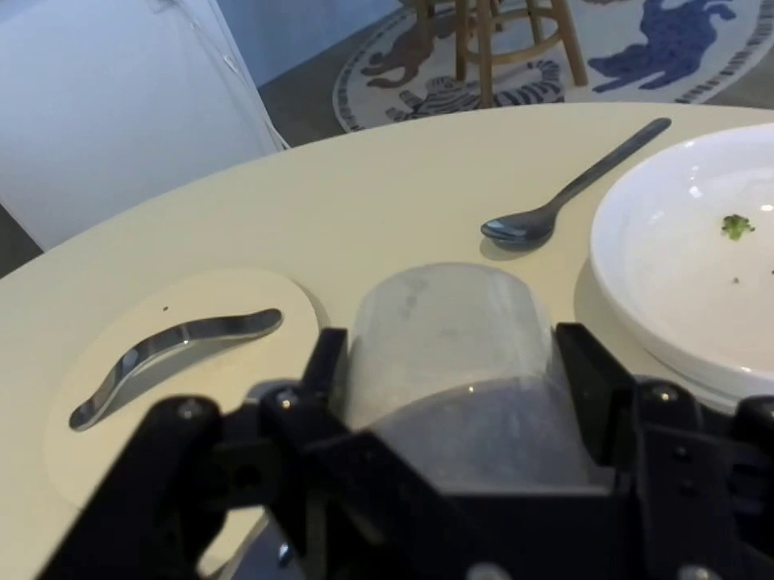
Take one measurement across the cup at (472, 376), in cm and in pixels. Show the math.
Actual size ≈ 5.5 cm
Opposite edges: (347, 385), (564, 371)
Size in pixels = √((564 - 347)² + (385 - 371)²) = 217 px
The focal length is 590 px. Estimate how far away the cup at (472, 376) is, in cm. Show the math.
Distance from the camera = focal length · actual size / size in pixels = 590 · 5.5 / 217 = 15.0 cm
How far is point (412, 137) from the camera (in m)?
0.551
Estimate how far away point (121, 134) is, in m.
1.354
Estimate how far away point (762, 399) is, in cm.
12.0
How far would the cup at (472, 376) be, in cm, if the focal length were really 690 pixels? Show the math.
Distance from the camera = focal length · actual size / size in pixels = 690 · 5.5 / 217 = 17.5 cm
